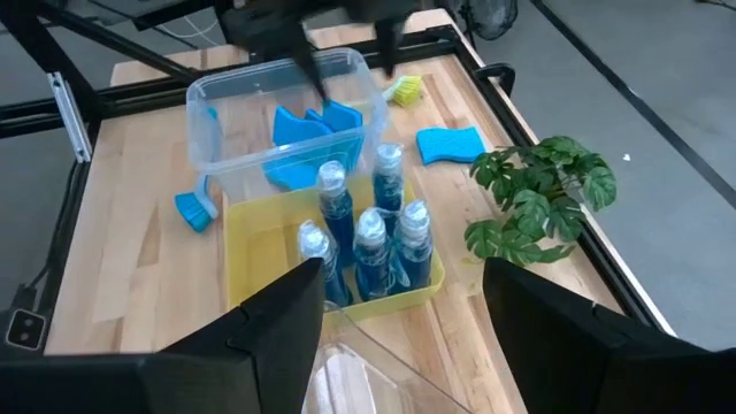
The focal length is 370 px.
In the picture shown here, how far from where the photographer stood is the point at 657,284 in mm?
1359

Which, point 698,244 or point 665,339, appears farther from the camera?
point 698,244

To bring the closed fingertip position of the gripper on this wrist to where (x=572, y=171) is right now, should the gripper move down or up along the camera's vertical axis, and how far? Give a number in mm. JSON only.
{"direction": "up", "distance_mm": 62}

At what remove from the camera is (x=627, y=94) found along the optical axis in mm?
1942

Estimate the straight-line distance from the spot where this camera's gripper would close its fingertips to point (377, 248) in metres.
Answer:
0.275

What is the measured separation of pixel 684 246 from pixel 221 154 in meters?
1.691

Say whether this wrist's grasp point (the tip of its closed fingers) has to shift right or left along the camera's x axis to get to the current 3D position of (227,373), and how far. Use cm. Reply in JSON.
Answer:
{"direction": "left", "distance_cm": 3.0}

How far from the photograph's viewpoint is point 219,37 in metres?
2.313

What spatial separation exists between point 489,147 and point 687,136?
173.8cm

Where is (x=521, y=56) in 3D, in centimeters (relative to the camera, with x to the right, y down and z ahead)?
(85.5, -88.0, 217.2)

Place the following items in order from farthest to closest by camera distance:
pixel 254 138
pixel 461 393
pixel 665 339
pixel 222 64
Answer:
pixel 222 64 > pixel 254 138 > pixel 461 393 > pixel 665 339

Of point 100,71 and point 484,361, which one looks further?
point 100,71

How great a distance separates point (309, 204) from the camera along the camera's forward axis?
542mm

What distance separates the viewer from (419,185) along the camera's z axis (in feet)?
1.955

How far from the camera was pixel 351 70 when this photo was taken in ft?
1.896

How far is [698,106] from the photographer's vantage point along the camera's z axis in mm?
1873

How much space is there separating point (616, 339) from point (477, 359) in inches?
16.60

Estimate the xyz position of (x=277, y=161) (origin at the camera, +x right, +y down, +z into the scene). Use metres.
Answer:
(-0.122, -0.057, 0.464)

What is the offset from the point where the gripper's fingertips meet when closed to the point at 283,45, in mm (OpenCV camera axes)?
(-81, -142, 173)

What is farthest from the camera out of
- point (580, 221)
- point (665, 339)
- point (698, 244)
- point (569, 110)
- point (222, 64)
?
point (569, 110)

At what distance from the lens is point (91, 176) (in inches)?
24.85

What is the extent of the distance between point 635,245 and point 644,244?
3.8 cm

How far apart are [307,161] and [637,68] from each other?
7.654ft

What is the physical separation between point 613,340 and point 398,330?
0.426m

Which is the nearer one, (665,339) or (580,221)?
(665,339)

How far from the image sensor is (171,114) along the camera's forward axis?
2.350 feet

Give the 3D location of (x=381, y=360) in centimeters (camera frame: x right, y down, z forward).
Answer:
(0.7, 18.4, 44.7)
